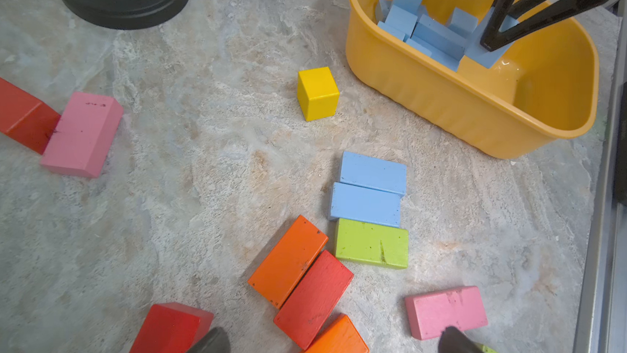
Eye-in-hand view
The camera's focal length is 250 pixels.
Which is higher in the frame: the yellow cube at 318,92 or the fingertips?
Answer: the yellow cube at 318,92
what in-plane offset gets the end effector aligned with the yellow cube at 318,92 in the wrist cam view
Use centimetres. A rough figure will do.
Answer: left by 2 / up by 7
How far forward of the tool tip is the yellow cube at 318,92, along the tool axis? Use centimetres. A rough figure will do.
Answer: 16
